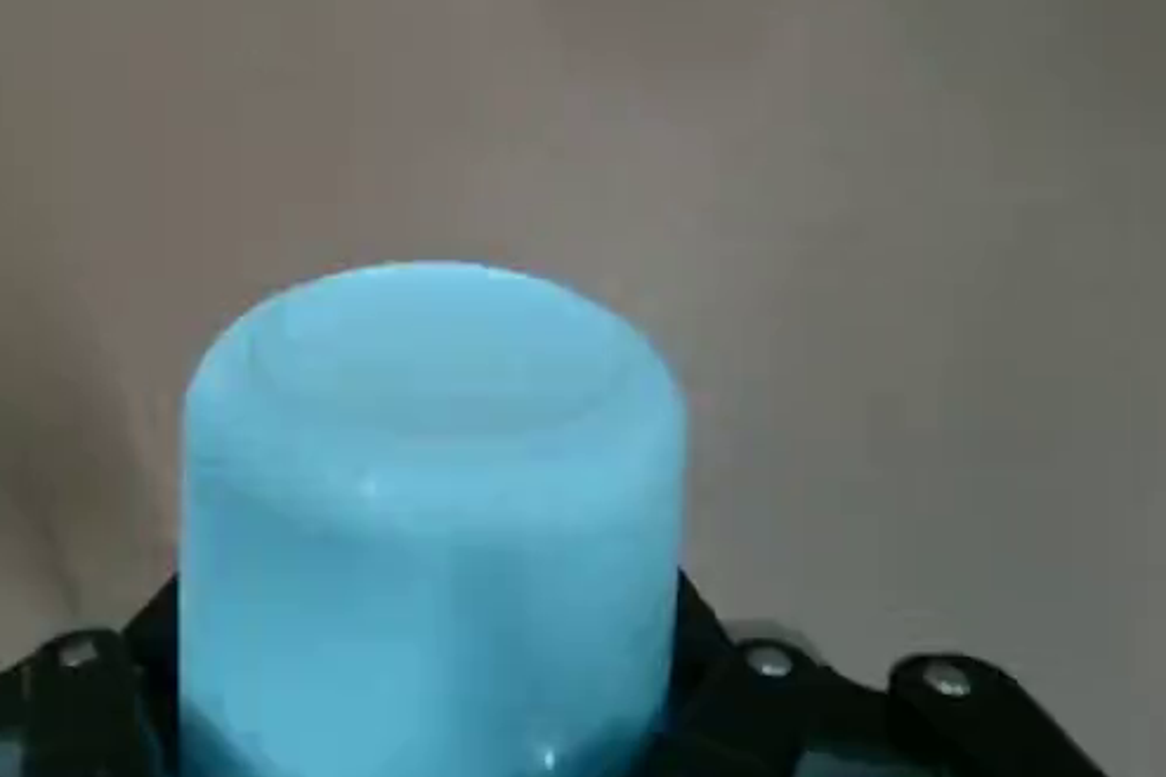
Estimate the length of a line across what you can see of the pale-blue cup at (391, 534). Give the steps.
Physical span: about 5.0 cm
Opposite edges: (185, 534), (678, 534)
Span in the image = 678 - 185 = 493 px
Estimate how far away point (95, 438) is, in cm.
44.6
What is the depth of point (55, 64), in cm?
37.0
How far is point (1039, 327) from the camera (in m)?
0.33
